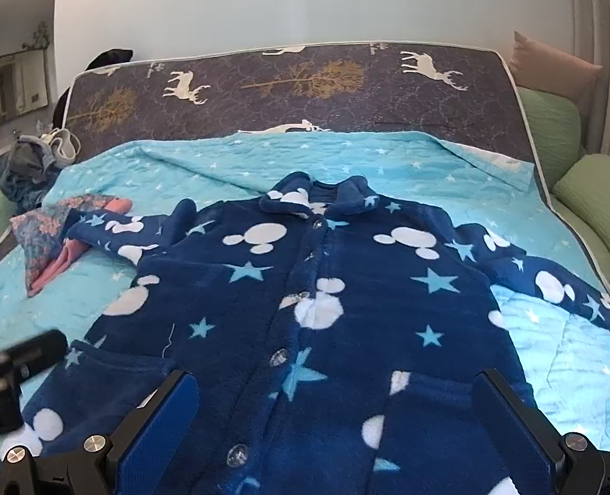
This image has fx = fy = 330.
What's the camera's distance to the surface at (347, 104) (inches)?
40.7
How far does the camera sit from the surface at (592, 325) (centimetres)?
35.6
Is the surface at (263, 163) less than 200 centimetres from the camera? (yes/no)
yes
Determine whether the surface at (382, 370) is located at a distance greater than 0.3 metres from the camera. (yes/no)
no
